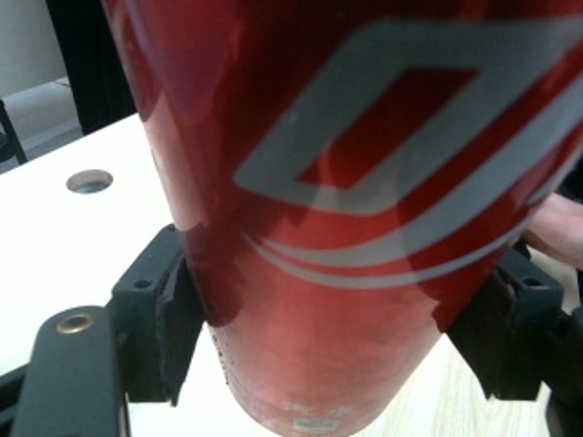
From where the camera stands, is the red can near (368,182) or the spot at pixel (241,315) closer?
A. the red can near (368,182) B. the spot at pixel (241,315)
A
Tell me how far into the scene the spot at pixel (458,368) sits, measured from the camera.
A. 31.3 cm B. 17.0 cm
A
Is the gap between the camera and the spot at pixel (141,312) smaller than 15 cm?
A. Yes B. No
A
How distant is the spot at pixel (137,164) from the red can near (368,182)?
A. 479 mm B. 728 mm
A
